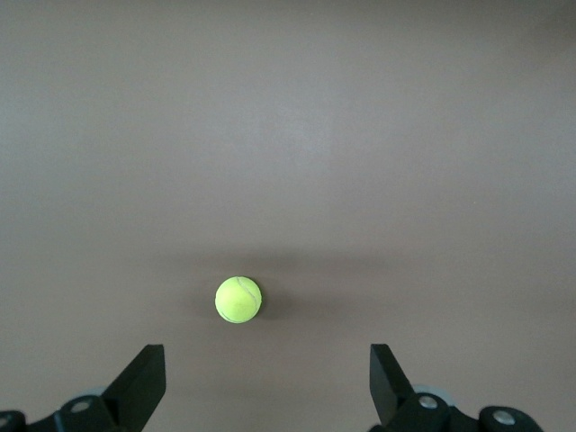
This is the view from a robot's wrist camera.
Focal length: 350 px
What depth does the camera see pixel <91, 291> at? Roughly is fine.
54 centimeters

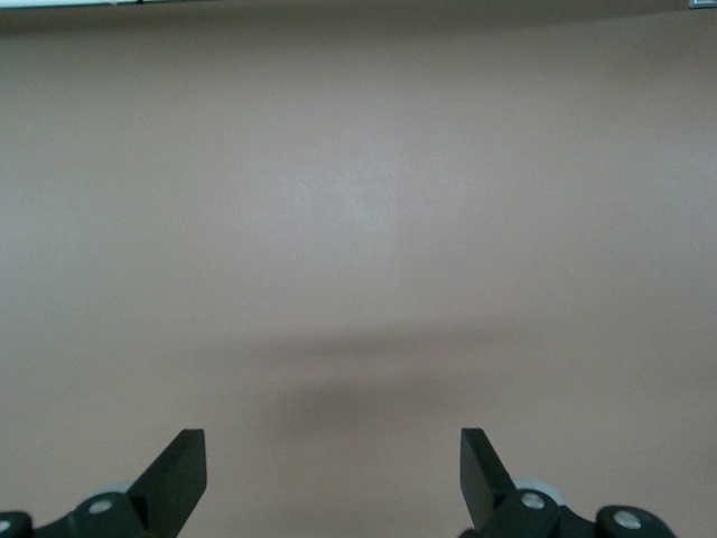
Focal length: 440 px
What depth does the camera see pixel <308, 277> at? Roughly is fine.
56 centimeters

